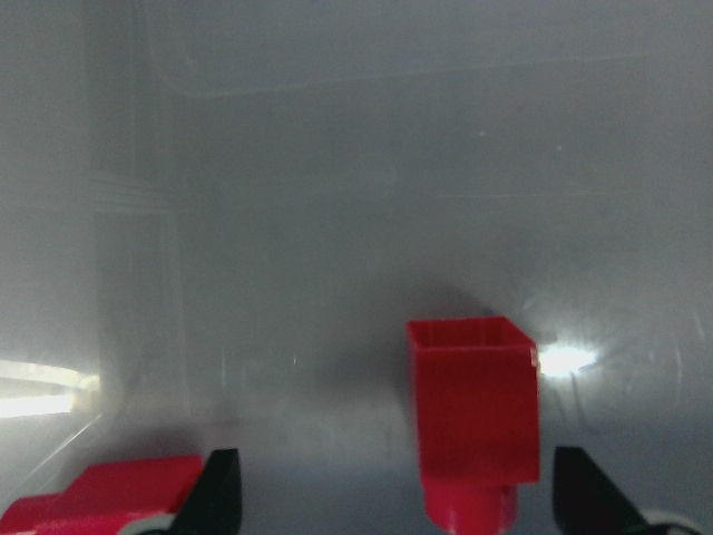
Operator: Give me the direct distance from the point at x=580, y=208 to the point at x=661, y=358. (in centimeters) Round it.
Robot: 6cm
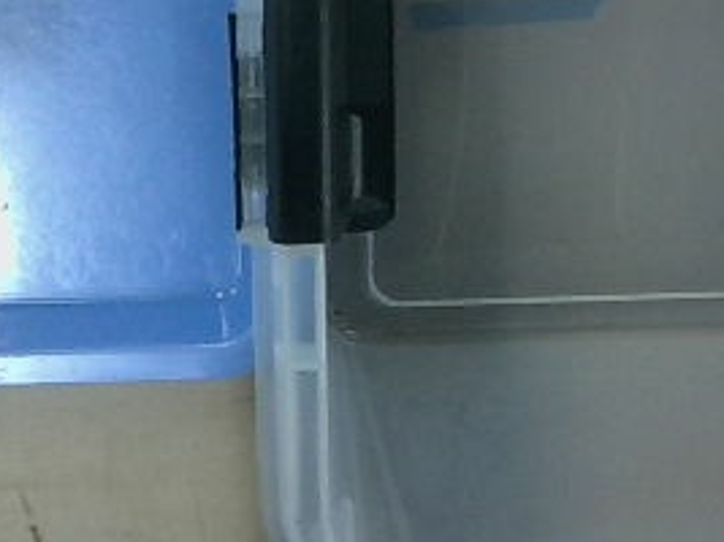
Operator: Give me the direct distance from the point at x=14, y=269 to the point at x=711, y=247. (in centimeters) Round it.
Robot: 27cm
